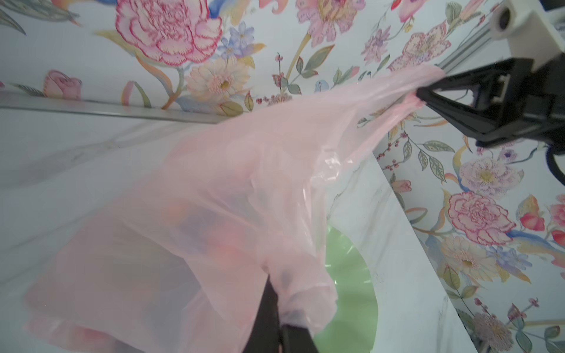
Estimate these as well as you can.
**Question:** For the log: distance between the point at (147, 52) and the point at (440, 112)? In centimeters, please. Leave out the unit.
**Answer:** 46.1

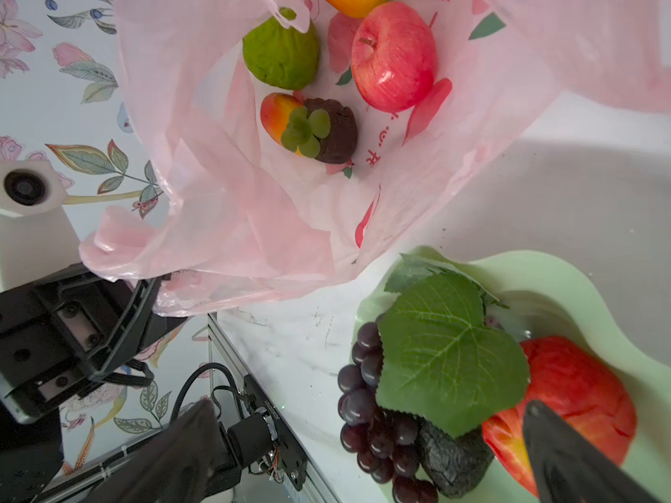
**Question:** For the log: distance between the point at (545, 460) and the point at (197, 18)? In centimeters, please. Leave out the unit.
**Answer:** 20.5

